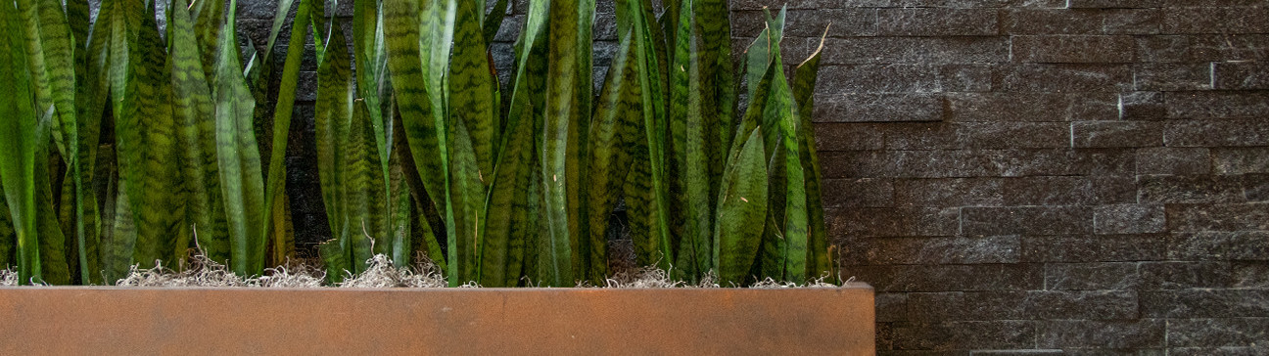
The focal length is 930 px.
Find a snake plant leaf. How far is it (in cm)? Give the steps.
Pixel: (334, 151)
Edge pixels: (337, 26), (342, 275)
Size in pixels = √((342 − 337)² + (275 − 26)²) = 249 px
Physical size ≈ 38.9 cm
Depth = focal length × physical size ÷ size in pixels = 930 × 38.9 ÷ 249 = 145.3 cm
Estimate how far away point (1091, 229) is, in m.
1.781
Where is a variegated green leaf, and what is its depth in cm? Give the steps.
Pixel: (811, 166)
Edge pixels: (819, 275), (826, 29)
Size in pixels = √((826 − 819)² + (275 − 29)²) = 246 px
Physical size ≈ 36.5 cm
Depth = focal length × physical size ÷ size in pixels = 930 × 36.5 ÷ 246 = 138.0 cm
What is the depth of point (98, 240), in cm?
141.2
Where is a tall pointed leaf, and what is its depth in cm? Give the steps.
Pixel: (741, 211)
Edge pixels: (729, 283), (754, 129)
Size in pixels = √((754 − 729)² + (283 − 129)²) = 156 px
Physical size ≈ 21.5 cm
Depth = focal length × physical size ÷ size in pixels = 930 × 21.5 ÷ 156 = 128.2 cm
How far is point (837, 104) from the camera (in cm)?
177.2
